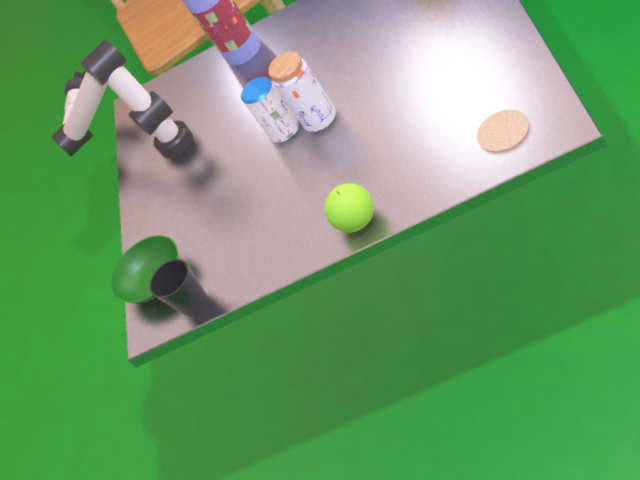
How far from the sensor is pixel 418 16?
1.844 meters

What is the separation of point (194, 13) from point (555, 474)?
119.9 centimetres

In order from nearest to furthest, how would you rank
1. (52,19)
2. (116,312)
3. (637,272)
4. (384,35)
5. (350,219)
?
(350,219) → (384,35) → (637,272) → (116,312) → (52,19)

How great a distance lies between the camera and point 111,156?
3255mm

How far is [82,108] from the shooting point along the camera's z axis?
1.898 metres

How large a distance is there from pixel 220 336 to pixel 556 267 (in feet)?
3.006

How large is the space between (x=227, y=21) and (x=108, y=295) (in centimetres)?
118.2

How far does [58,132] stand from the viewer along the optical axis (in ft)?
6.513

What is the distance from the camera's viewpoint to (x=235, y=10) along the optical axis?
76.84 inches

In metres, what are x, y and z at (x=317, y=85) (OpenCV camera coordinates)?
(-0.005, -0.285, 1.723)

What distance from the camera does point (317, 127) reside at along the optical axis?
1.765 m

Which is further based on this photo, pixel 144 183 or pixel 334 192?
pixel 144 183

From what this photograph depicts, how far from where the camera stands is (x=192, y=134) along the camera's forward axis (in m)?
1.943

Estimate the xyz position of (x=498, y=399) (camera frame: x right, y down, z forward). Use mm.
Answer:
(393, 351, 2056)

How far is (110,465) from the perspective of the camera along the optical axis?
244.7 cm

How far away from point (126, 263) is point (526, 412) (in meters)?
0.906

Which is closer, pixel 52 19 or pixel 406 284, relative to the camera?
pixel 406 284
